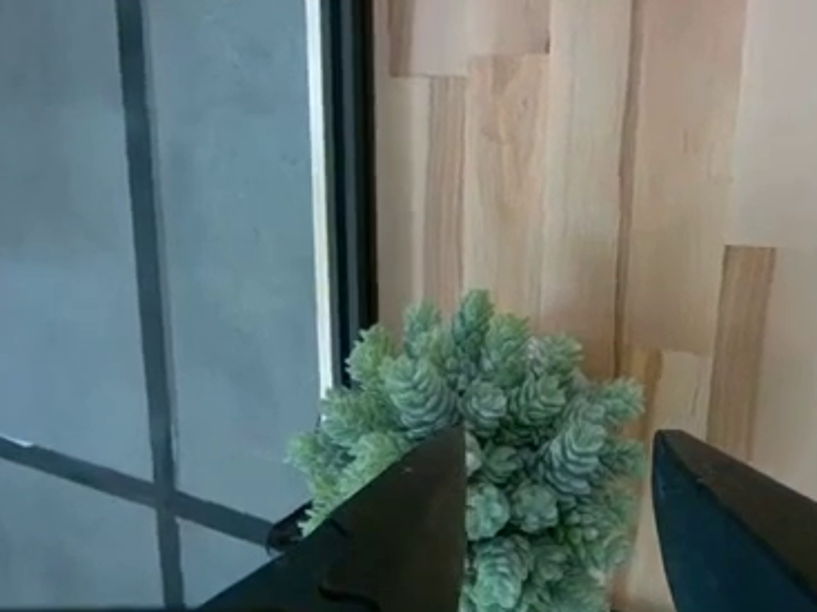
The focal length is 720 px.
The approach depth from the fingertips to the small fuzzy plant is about 0.169 m.
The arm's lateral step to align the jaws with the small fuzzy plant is 0.017 m left.
